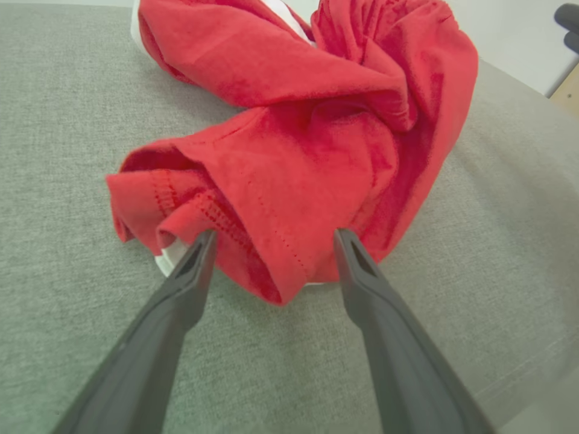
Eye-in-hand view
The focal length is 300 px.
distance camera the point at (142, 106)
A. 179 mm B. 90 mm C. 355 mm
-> A. 179 mm
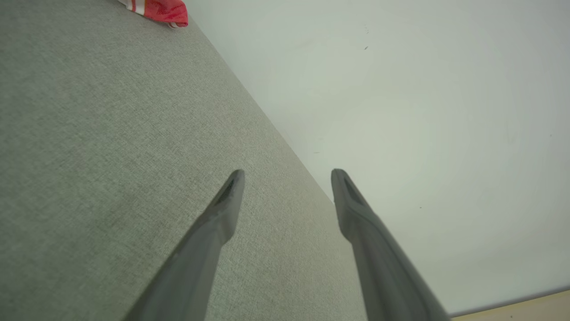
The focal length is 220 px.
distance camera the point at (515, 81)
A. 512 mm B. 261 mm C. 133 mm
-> A. 512 mm
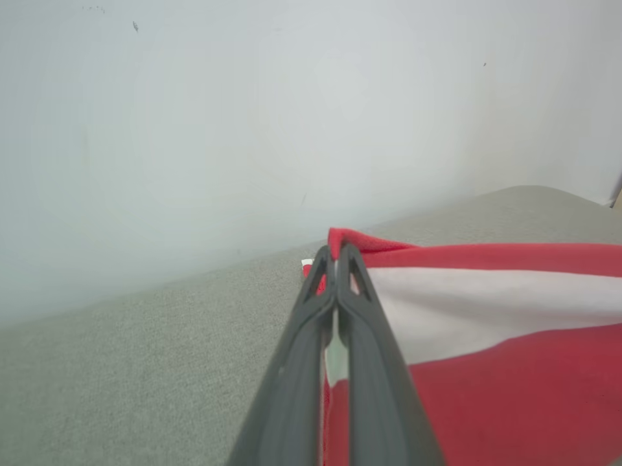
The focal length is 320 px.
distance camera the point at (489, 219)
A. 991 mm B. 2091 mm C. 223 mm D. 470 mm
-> D. 470 mm
